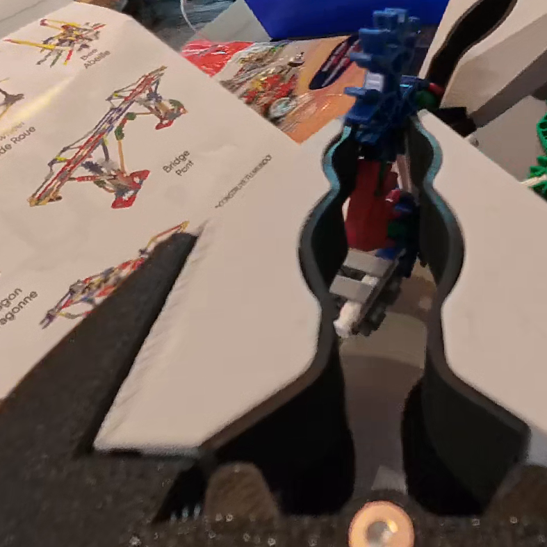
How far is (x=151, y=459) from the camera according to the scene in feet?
0.232

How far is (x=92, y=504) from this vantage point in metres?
0.068

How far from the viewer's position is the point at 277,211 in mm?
100

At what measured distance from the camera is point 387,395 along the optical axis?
0.763ft

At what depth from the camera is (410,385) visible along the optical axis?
0.230 meters

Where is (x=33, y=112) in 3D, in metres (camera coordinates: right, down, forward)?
(-0.072, -0.053, 0.190)

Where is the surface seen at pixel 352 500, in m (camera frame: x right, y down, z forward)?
(0.031, 0.079, 0.216)

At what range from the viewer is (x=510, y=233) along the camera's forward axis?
0.087 m

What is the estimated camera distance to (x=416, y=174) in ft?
0.393

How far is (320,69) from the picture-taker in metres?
0.413

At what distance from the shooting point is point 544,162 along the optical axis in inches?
9.84
